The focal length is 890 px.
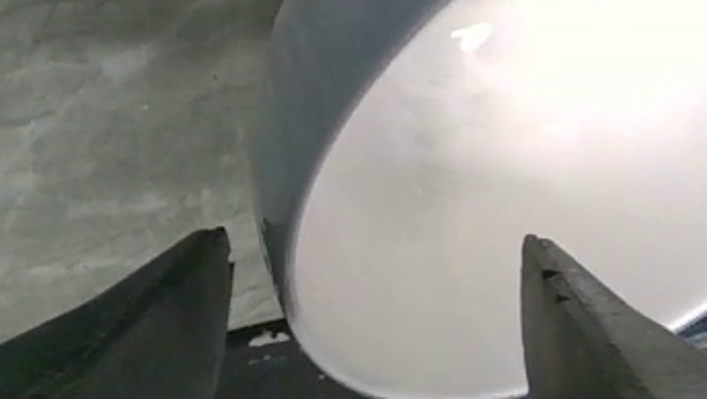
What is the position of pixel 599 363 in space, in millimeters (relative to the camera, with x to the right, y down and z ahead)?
(25, 16, 89)

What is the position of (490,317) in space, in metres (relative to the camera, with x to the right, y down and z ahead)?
(0.027, 0.023, 0.174)

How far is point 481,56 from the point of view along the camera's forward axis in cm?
17.7

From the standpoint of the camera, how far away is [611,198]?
0.181 meters

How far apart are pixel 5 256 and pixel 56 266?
0.040 feet

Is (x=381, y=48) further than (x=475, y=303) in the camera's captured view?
No

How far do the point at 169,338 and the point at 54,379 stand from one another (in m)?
0.027

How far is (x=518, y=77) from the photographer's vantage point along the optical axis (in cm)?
17.9

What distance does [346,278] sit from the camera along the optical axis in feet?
0.476

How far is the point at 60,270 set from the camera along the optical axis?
0.672 feet

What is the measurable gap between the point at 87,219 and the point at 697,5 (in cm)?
13.3

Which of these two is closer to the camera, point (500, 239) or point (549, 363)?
point (549, 363)

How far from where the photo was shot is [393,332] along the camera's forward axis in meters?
0.158

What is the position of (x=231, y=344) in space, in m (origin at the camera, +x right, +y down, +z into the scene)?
(-0.033, 0.039, 0.249)

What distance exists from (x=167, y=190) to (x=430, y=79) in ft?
0.211

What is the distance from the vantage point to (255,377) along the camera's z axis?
0.264m

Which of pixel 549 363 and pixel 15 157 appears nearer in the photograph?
pixel 549 363

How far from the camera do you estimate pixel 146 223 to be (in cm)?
20.3

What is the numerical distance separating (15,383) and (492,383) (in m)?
0.106

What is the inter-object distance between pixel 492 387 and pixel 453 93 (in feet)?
0.191

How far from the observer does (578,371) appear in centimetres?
9.7
